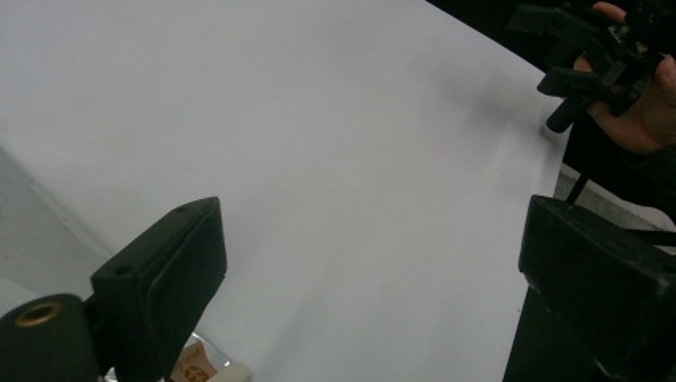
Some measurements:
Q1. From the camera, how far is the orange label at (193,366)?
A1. 7.1 inches.

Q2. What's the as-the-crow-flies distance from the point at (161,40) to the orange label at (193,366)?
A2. 11.3 inches.

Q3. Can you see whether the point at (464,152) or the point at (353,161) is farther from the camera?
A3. The point at (464,152).

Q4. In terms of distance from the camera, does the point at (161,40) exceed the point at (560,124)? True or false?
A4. False.

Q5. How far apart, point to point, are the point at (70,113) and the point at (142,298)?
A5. 10.3 inches.

